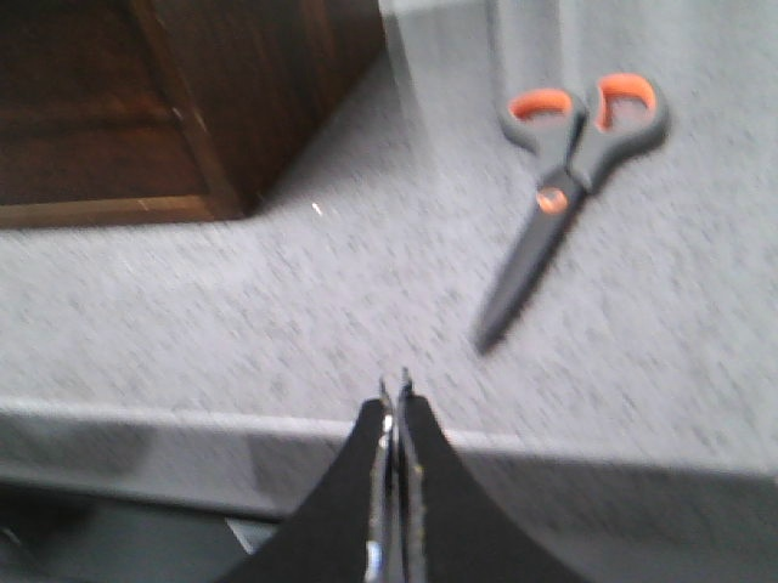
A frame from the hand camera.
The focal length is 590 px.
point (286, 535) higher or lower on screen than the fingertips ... lower
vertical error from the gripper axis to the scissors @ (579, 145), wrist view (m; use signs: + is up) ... 0.033
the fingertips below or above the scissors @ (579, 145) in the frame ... below
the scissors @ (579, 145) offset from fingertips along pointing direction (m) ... 0.170
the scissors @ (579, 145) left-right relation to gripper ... right
